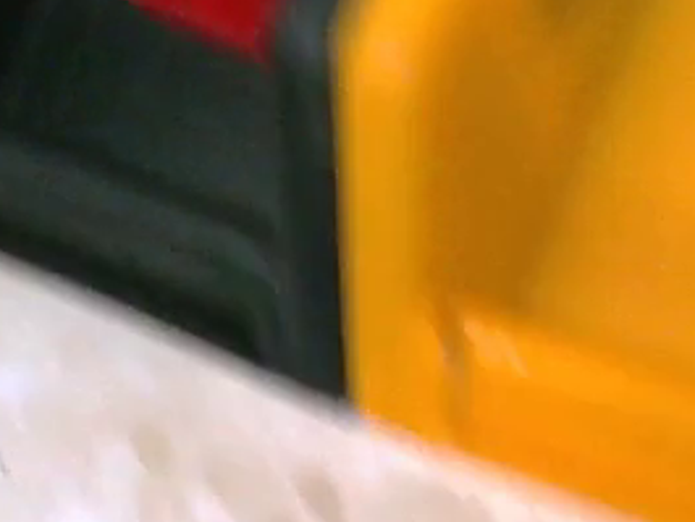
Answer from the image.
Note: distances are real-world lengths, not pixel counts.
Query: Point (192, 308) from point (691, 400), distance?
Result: ~3.1 inches
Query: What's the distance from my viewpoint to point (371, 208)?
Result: Point (371, 208) sits about 4.9 inches away.
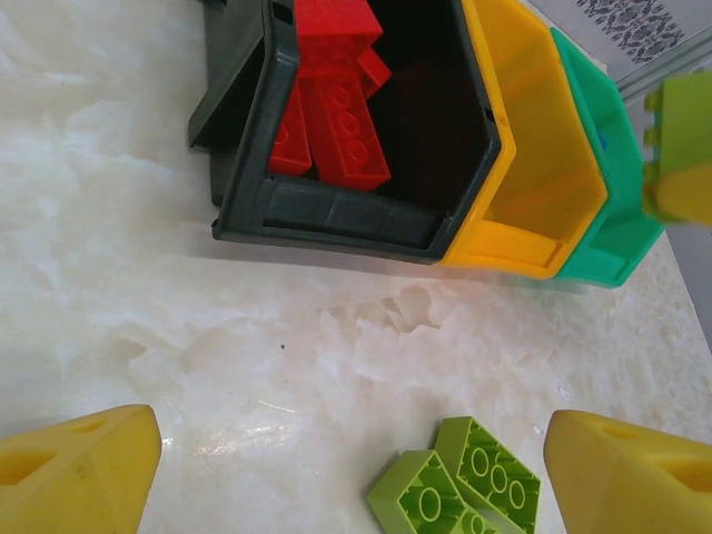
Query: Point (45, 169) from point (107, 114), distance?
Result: ~1.4 inches
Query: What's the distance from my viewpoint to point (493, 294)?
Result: Point (493, 294) sits about 12.1 inches away.
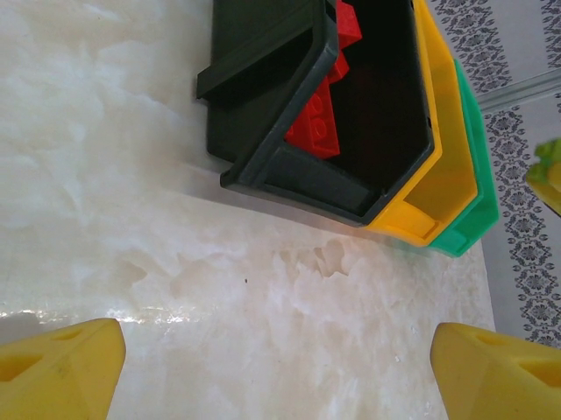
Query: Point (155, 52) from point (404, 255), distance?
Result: ~11.7 inches
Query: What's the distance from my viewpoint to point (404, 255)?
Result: Point (404, 255) sits about 14.0 inches away.
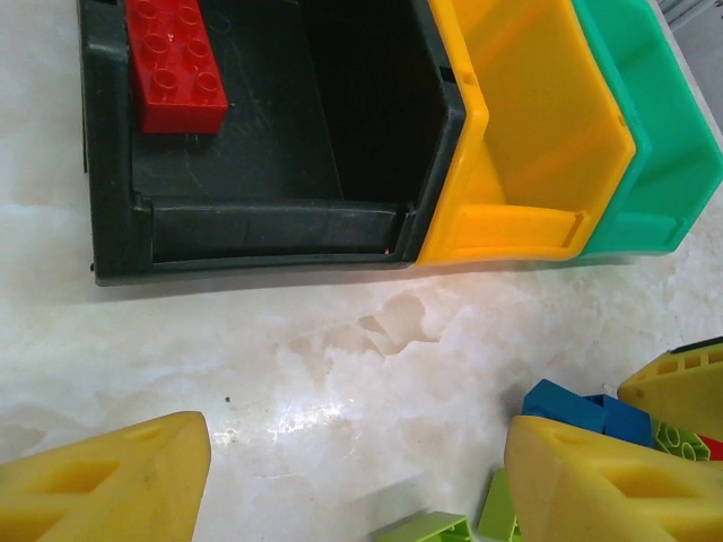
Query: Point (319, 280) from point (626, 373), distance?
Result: ~8.9 inches
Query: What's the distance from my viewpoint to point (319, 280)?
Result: Point (319, 280) sits about 7.9 inches away.
